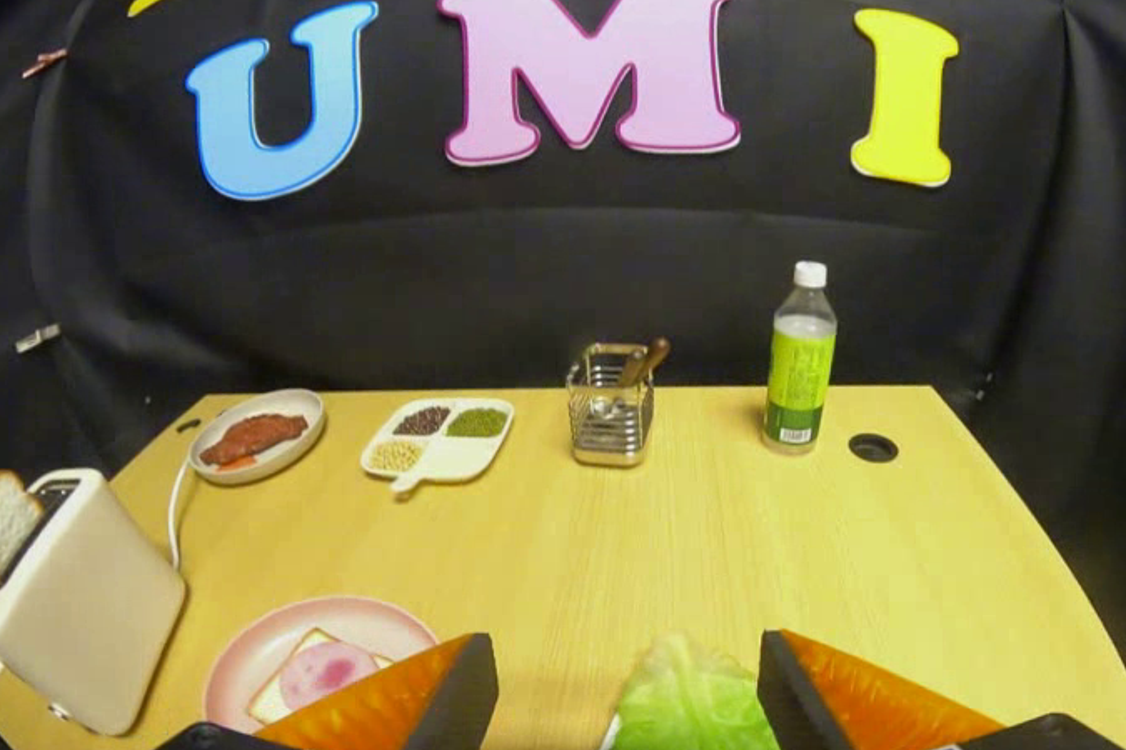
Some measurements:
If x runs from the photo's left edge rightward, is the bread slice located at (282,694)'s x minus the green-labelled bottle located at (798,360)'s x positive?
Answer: no
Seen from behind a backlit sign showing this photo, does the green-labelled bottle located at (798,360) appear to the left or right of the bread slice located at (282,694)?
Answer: left
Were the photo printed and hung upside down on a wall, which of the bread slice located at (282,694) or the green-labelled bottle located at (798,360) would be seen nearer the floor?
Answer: the green-labelled bottle
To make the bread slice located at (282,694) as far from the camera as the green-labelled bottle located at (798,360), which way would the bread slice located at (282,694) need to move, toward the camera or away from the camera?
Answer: away from the camera
